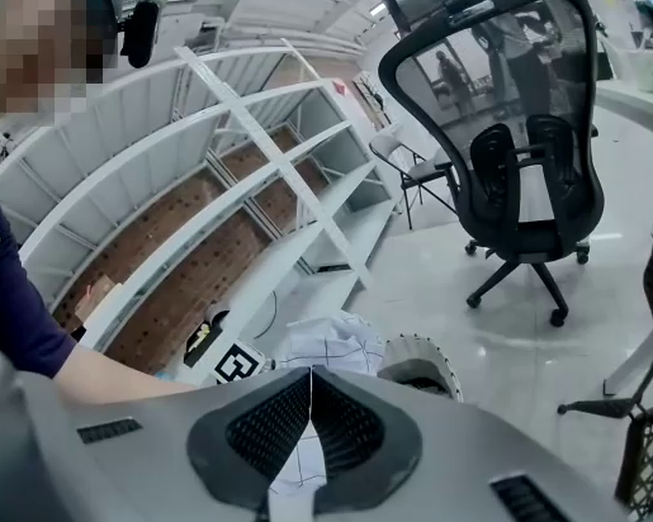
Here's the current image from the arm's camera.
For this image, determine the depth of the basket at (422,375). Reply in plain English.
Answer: Seen from the camera, the basket at (422,375) lies at a depth of 56.1 cm.
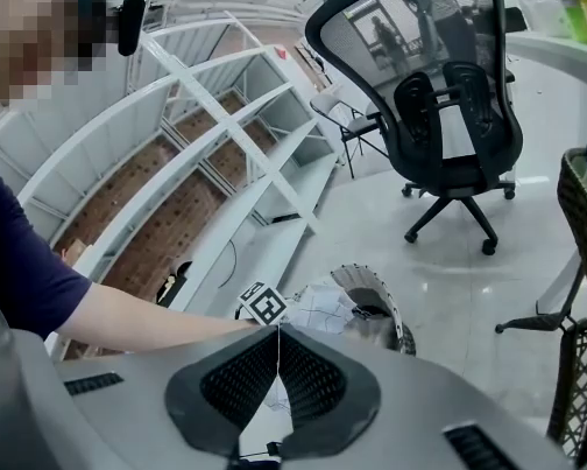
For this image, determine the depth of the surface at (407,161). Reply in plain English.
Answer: Seen from the camera, the surface at (407,161) lies at a depth of 55.9 cm.
